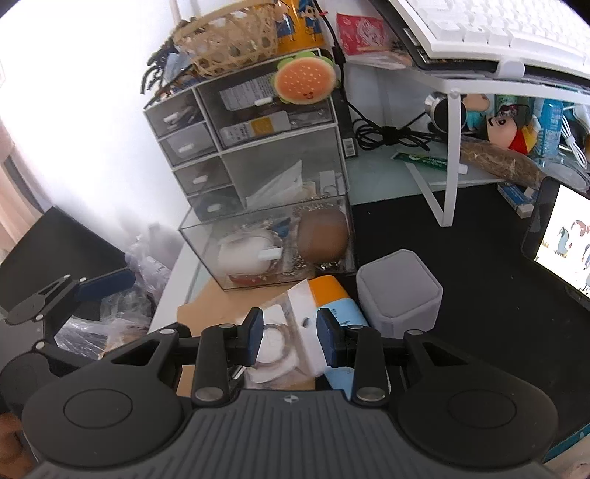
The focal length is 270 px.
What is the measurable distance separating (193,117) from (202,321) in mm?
237

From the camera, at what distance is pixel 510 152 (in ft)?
0.871

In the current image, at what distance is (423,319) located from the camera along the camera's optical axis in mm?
167

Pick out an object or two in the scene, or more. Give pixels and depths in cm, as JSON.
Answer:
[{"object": "brown cardboard sheet", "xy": [210, 302], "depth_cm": 27.4}, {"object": "white rounded case", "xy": [247, 254], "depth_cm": 25.3}, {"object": "white card", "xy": [286, 334], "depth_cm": 20.5}, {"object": "grey velvet box", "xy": [400, 297], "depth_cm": 16.9}, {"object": "bench", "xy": [461, 265], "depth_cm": 21.6}, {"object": "plush burger", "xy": [306, 79], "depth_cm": 23.2}]

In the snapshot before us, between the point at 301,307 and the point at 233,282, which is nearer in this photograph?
the point at 301,307

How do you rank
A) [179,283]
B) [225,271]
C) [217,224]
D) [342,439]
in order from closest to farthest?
[342,439]
[217,224]
[225,271]
[179,283]

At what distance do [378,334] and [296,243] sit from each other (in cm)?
15.7

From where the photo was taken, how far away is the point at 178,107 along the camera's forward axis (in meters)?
0.281

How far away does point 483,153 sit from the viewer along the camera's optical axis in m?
0.294

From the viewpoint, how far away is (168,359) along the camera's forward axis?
72 millimetres

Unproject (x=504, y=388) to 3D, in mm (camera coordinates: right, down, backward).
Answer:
(52, 35, -45)

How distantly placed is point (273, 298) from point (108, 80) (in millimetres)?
514

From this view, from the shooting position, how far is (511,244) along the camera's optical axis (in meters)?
0.210

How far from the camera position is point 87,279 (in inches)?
7.13

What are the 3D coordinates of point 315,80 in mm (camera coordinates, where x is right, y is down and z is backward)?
(24, -165, -232)

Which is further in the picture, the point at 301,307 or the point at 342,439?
the point at 301,307

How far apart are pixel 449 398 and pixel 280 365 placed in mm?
157

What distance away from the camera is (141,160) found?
498 mm
